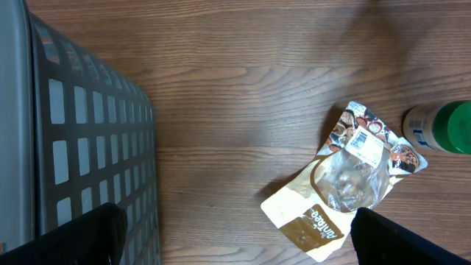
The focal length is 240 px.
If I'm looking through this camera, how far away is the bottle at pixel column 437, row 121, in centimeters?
29.2 centimeters
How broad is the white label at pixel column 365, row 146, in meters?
0.048 meters
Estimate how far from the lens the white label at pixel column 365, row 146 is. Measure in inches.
12.5 inches
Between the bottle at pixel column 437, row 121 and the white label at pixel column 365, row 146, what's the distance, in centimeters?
8.6 centimeters
